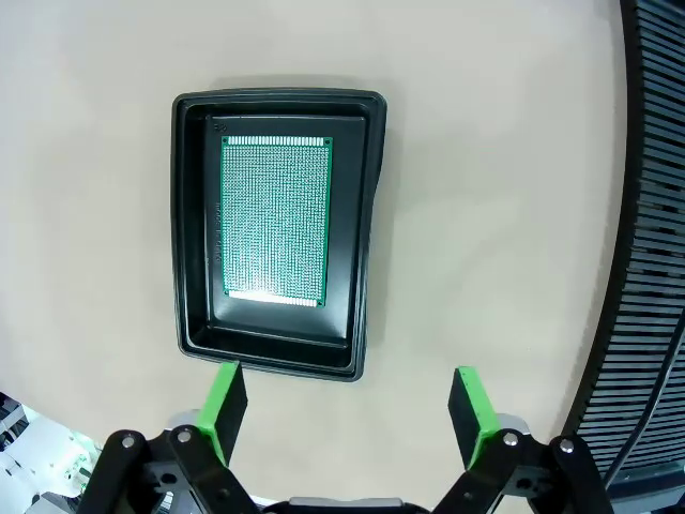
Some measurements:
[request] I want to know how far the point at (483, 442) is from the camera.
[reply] Roughly 9.4 cm.
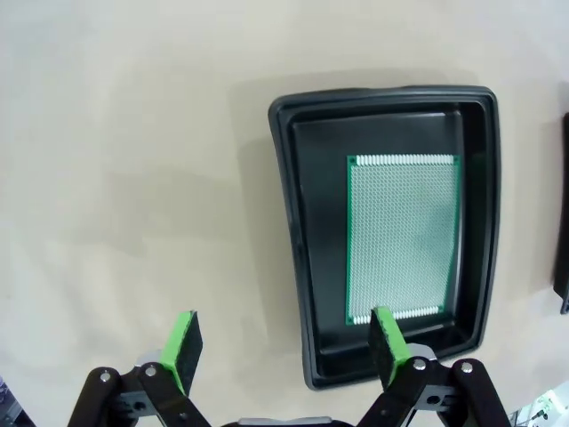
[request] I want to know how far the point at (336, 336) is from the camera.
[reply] Roughly 22.7 cm.
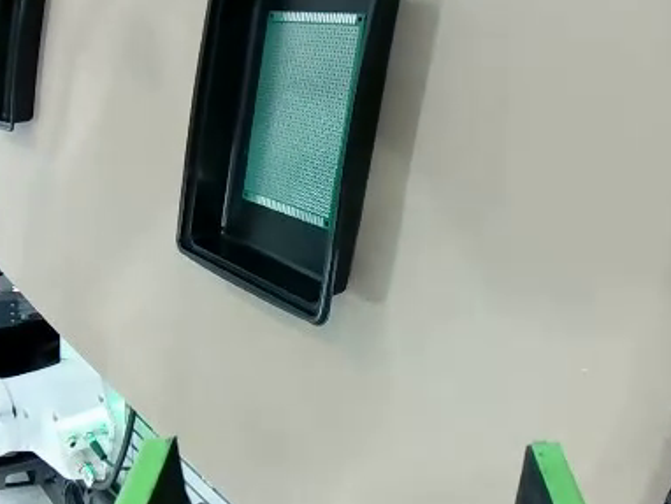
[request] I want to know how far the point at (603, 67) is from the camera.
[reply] Roughly 23.5 cm.
